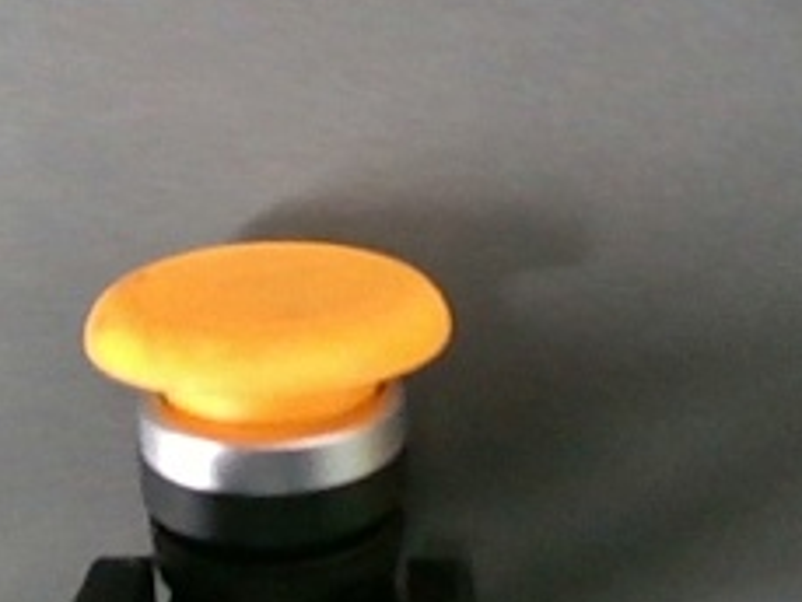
Depth to the yellow button at (271, 334), please. Tell me briefly.
=> Close to 138 mm.
Longest visible extent of the yellow button at (271, 334)? Answer in a sentence.
=> That's around 38 mm.
